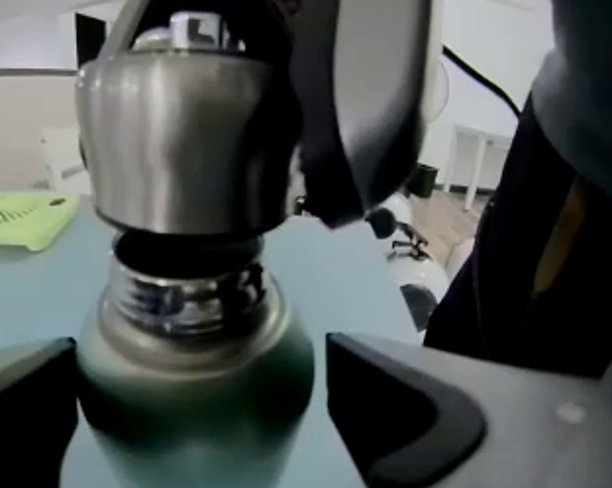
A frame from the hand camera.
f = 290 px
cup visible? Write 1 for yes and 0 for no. 1
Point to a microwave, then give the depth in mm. I can't see the microwave here.
